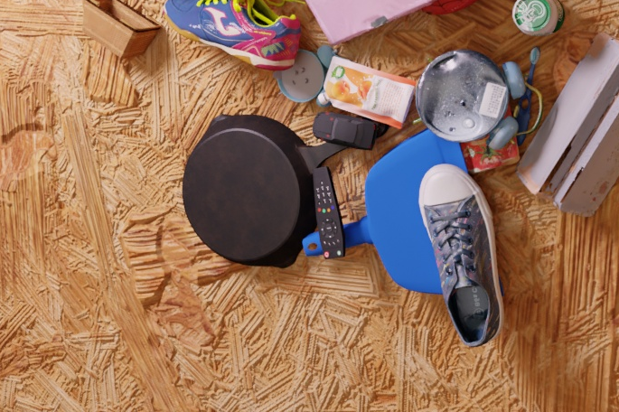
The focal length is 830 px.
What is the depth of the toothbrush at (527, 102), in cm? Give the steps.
Edges: (536, 46), (518, 144)
Physical size parallel to the image plane: about 12.8 cm
Size in pixels = sqrt((536 - 518)^2 + (144 - 46)^2) = 100 px
Depth = focal length * physical size / size in pixels = 830 * 12.8 / 100 = 106.2 cm
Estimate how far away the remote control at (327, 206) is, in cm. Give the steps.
Edges: (321, 165), (334, 258)
Physical size parallel to the image plane: about 12.8 cm
Size in pixels = sqrt((334 - 321)^2 + (258 - 165)^2) = 94 px
Depth = focal length * physical size / size in pixels = 830 * 12.8 / 94 = 113.0 cm
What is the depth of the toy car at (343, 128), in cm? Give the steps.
Edges: (313, 122), (382, 134)
Physical size parallel to the image plane: about 9.4 cm
Size in pixels = sqrt((382 - 313)^2 + (134 - 122)^2) = 70 px
Depth = focal length * physical size / size in pixels = 830 * 9.4 / 70 = 111.5 cm
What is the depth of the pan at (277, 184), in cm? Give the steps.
Edges: (193, 149), (371, 148)
Physical size parallel to the image plane: about 25.7 cm
Size in pixels = sqrt((371 - 193)^2 + (149 - 148)^2) = 178 px
Depth = focal length * physical size / size in pixels = 830 * 25.7 / 178 = 119.8 cm
